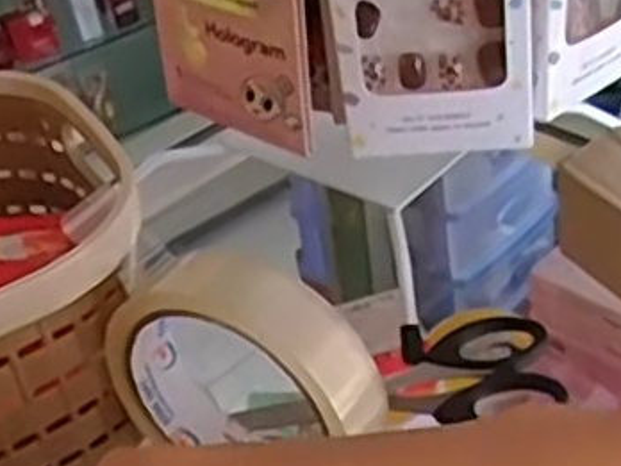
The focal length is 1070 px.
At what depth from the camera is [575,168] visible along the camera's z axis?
43.3 cm

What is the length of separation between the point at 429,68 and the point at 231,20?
0.074m

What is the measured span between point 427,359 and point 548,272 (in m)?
0.133

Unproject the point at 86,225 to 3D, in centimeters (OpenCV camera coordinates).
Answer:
(-6.9, -0.2, 34.9)

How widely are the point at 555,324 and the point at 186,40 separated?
0.809ft

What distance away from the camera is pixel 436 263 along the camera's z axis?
0.744m

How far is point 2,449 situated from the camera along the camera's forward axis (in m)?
0.368

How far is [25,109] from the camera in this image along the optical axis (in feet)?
1.455

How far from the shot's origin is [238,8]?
390 millimetres

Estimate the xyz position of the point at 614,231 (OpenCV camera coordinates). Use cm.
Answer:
(12.1, -0.1, 41.5)

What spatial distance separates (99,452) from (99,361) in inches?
1.51

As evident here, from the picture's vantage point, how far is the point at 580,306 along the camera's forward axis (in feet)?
1.718

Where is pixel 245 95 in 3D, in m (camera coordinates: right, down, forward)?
(-0.024, -0.052, 0.409)

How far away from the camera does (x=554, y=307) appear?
0.539 m

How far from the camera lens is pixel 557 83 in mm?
390

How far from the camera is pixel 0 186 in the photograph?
1.562 ft

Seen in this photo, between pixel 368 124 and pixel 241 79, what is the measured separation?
0.051 metres

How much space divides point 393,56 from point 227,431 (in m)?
0.149
